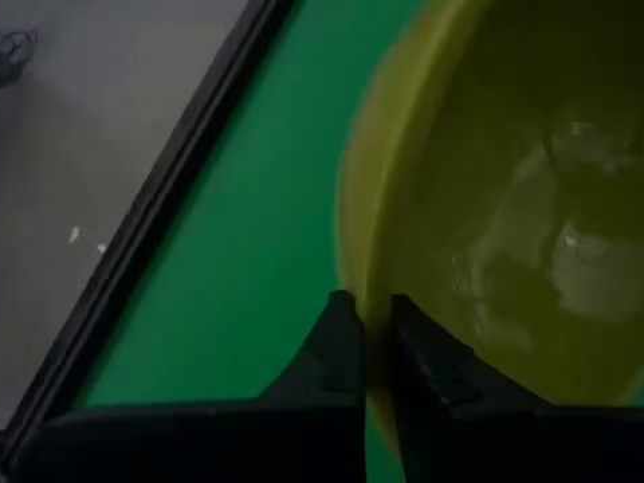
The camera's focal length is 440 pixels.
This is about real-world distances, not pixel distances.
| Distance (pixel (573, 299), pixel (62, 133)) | 213.8 centimetres. |
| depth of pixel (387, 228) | 8.8 centimetres. |
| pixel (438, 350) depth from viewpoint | 7.4 centimetres. |
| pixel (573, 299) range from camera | 15.6 centimetres. |
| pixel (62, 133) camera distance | 187.6 centimetres. |
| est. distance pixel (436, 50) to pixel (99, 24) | 240.5 centimetres. |
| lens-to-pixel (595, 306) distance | 15.6 centimetres. |
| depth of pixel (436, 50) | 8.2 centimetres. |
